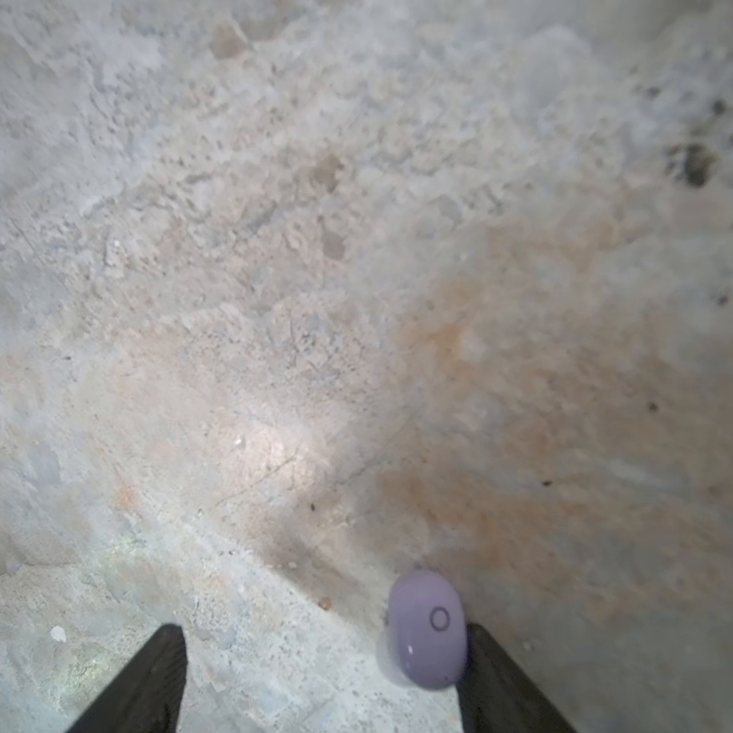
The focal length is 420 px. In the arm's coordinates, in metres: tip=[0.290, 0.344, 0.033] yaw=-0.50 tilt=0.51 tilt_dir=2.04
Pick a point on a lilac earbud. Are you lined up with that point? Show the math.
Lilac earbud: at (428, 631)
Spot straight below the gripper: (333, 607)
Gap right in the image ≈ 0.025 m
Gap up in the image ≈ 0.009 m, ignoring height (the point only appears below the landing spot because of the viewpoint)
Image right, in the arm's axes = (cos(yaw), sin(yaw)) = (cos(-0.50), sin(-0.50)) = (0.878, -0.479)
Image up, in the arm's axes = (-sin(yaw), cos(yaw)) = (0.479, 0.878)
Move = gap right · image right + gap up · image up = 0.025 · (0.878, -0.479) + 0.009 · (0.479, 0.878) = (0.026, -0.004) m
New position = tip + move = (0.290, 0.344) + (0.026, -0.004) = (0.316, 0.340) m
Length of the move = √(0.026² + (-0.004)²) = 0.026 m
Lined up (within 0.02 m)? 0.026 ≥ 0.02, so no
